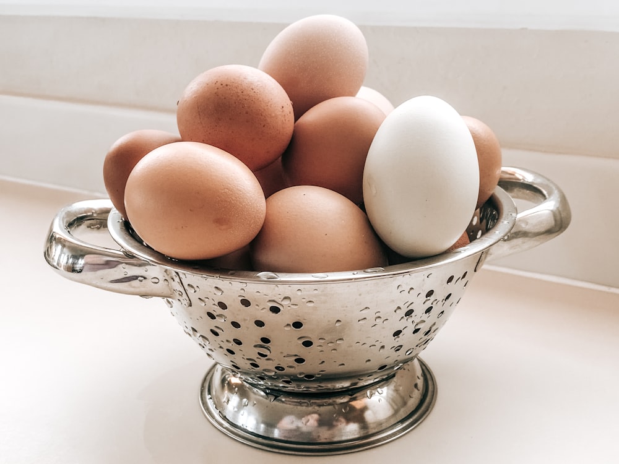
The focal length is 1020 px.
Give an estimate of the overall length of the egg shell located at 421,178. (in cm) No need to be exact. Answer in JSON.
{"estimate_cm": 6}

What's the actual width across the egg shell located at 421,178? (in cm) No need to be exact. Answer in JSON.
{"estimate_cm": 4}

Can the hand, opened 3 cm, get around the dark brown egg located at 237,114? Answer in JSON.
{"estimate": false}

